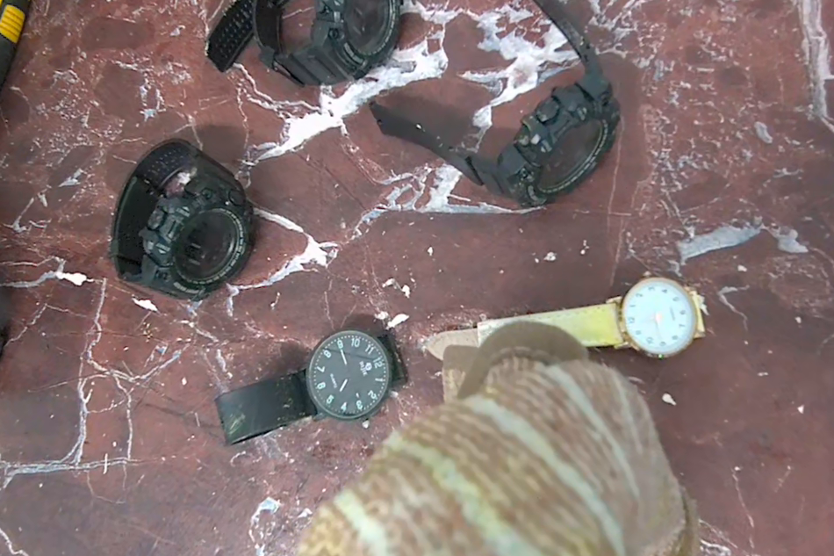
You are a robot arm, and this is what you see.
In a Ken Burns effect going from the white dial to the black watch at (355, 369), does the view drift right or left?
Answer:
left
If this photo were rotated 180 degrees, would the white dial end up to the right or left of the black watch?
Answer:
left
